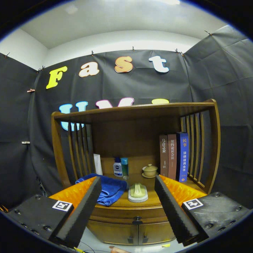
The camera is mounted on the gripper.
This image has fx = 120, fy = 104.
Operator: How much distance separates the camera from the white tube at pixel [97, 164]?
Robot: approximately 58.2 centimeters
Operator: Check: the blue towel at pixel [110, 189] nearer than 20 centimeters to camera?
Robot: nope
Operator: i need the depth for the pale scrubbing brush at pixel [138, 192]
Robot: approximately 34.7 centimeters
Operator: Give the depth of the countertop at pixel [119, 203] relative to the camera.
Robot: approximately 33.3 centimeters
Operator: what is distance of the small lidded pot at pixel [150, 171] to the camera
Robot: approximately 52.8 centimeters
